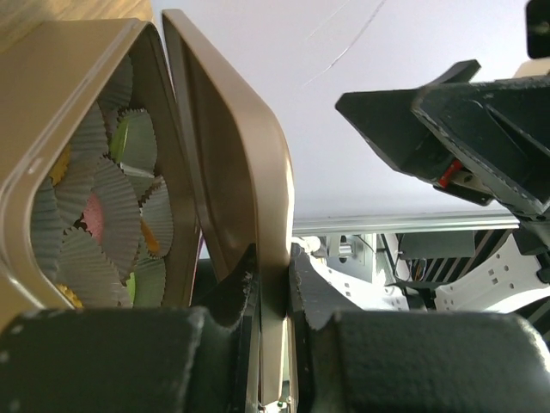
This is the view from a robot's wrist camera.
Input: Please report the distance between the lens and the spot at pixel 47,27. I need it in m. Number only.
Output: 0.193
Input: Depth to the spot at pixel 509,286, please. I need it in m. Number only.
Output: 0.350
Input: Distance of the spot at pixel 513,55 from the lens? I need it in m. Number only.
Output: 0.502
